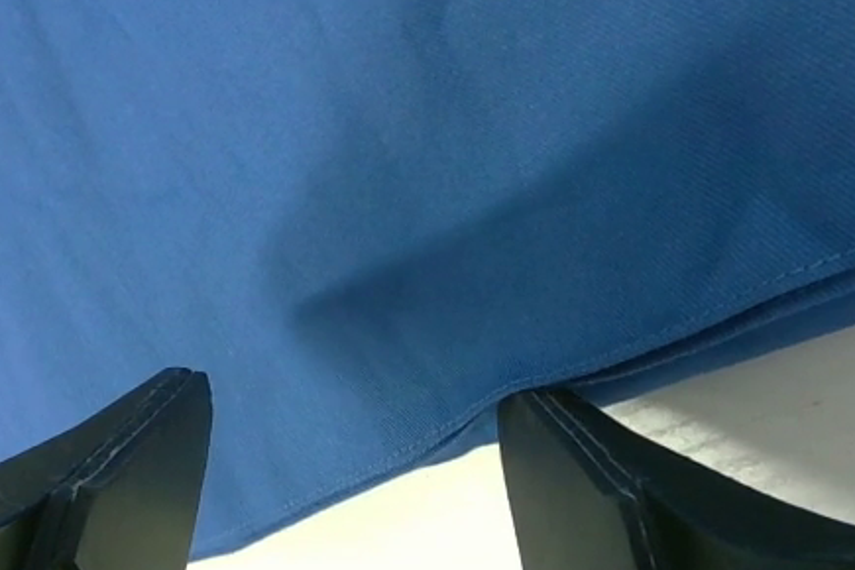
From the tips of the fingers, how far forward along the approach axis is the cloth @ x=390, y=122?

19 mm

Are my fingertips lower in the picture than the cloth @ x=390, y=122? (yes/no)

yes

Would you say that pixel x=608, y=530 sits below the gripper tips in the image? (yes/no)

yes

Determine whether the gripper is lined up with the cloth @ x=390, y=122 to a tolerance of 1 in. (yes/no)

no

